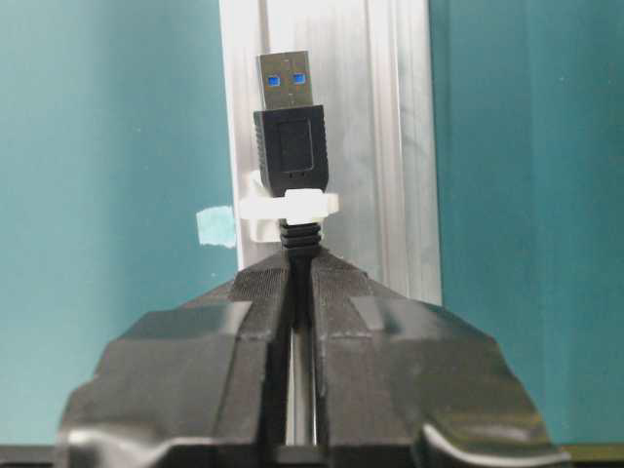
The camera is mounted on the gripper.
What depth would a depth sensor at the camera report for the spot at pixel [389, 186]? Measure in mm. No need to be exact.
approx. 195 millimeters

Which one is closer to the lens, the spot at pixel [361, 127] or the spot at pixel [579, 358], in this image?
the spot at pixel [361, 127]

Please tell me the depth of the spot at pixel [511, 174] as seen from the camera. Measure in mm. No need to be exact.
approx. 216 millimeters

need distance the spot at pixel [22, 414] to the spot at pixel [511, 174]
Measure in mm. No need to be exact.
approx. 180 millimeters

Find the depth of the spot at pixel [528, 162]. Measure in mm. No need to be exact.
approx. 217 millimeters

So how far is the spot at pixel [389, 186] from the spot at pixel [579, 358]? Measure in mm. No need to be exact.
approx. 97 millimeters

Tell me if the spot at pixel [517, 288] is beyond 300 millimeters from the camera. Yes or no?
no

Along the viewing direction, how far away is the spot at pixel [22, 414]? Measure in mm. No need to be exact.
approx. 203 millimeters

